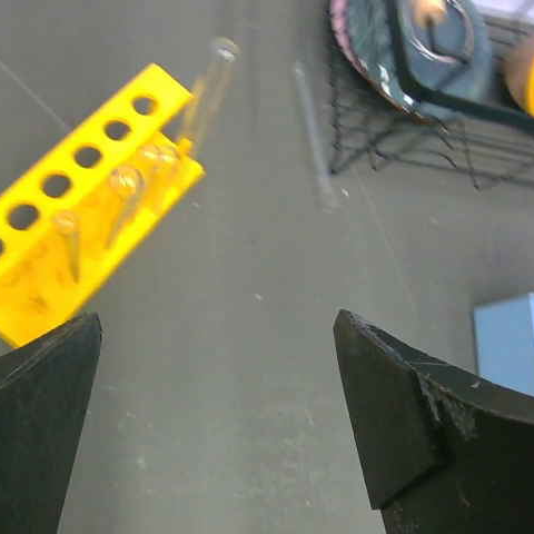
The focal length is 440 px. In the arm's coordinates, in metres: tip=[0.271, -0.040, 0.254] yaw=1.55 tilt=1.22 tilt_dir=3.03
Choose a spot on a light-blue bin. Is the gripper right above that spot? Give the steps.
Light-blue bin: pixel (520, 330)
Going straight down, the gripper lands at: (148, 379)
Gap right in the picture ≈ 0.344 m
Gap up in the picture ≈ 0.049 m
Picture right, in the arm's axes = (cos(yaw), sin(yaw)) = (cos(1.55), sin(1.55)) = (0.021, 1.000)
Picture up, in the arm's axes = (-sin(yaw), cos(yaw)) = (-1.000, 0.021)
Move = gap right × picture right + gap up × picture up = 0.344 × (0.021, 1.000) + 0.049 × (-1.000, 0.021) = (-0.042, 0.345) m
Target = tip + move = (0.271, -0.040) + (-0.042, 0.345) = (0.229, 0.305) m
Length of the move = √((-0.042)² + 0.345²) = 0.348 m
Lined up (within 0.02 m)? 0.348 ≥ 0.02, so no
